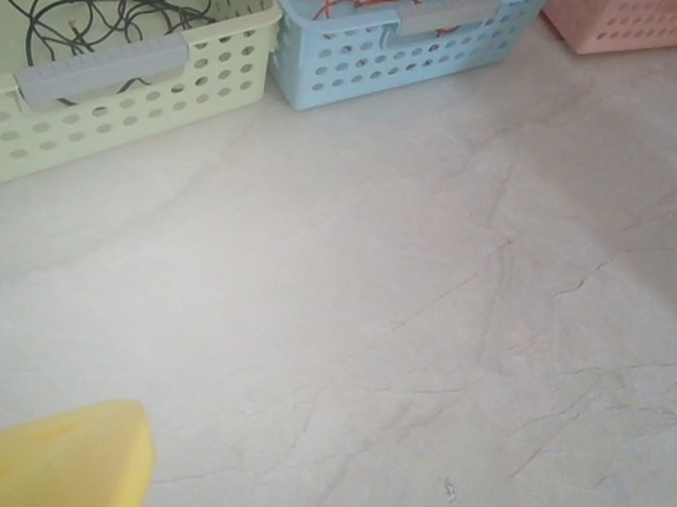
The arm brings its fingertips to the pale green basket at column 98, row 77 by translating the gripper 15.6 cm to the left, 0.4 cm up and 21.7 cm forward.
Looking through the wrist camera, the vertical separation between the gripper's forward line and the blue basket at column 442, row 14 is 1.9 cm up.
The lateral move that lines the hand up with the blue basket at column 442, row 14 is 1.5 cm to the right.
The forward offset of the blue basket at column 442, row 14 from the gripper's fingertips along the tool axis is 31.8 cm.
